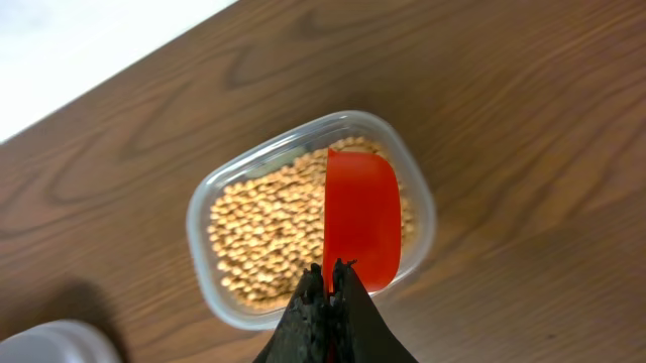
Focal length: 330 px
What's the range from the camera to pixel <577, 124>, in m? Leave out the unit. 0.256
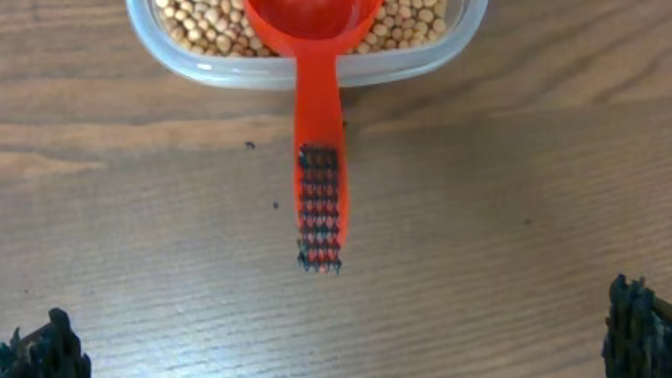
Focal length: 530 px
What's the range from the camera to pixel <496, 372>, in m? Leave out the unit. 0.299
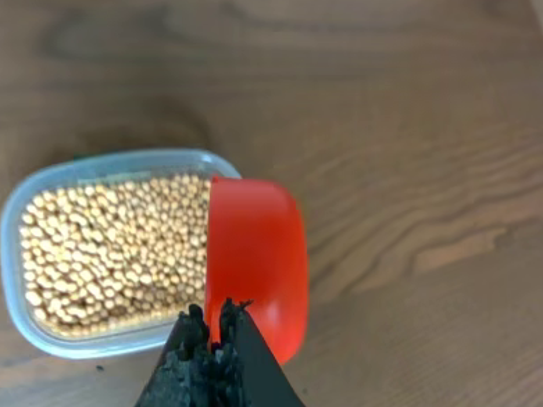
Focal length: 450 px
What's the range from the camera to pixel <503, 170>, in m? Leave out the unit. 0.501
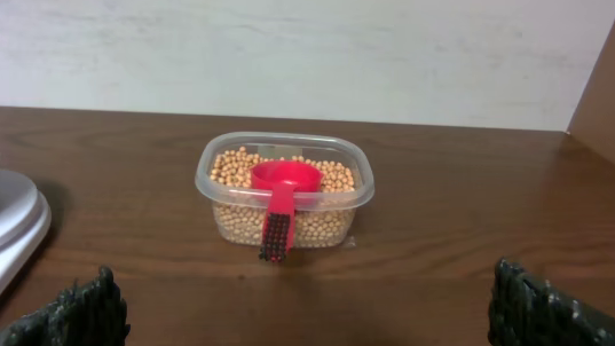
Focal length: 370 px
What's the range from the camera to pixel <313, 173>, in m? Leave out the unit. 0.347
